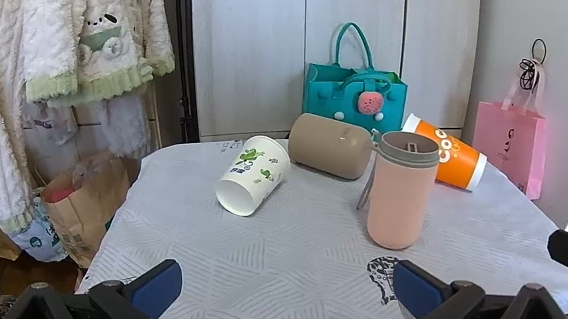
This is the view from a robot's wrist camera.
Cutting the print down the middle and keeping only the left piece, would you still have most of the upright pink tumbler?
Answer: no
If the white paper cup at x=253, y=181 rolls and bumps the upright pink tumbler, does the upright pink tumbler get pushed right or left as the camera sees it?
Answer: right
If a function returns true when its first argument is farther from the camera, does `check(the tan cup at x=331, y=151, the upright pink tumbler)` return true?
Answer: yes
